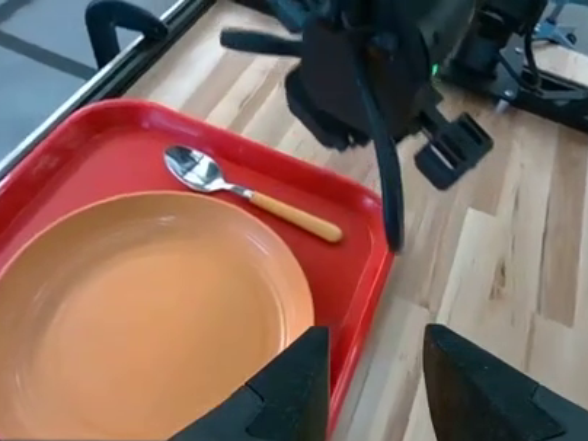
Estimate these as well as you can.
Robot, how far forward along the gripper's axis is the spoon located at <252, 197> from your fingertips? 37.2 centimetres
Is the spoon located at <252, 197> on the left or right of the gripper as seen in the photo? left
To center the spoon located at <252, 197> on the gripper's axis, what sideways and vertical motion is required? left by 9.9 centimetres, down by 4.1 centimetres
